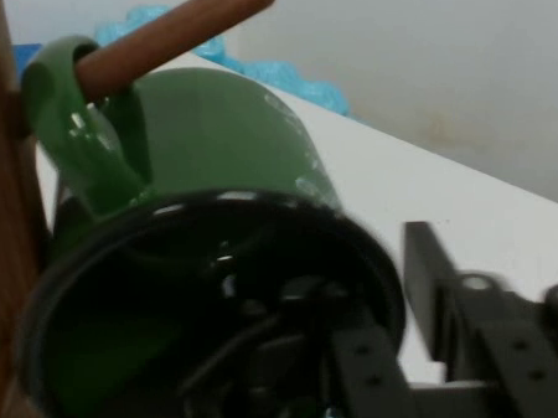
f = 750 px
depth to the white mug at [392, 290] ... white mug not found
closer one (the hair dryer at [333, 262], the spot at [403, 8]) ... no hair dryer visible
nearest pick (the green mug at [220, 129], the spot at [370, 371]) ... the spot at [370, 371]
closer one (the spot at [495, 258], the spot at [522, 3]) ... the spot at [495, 258]
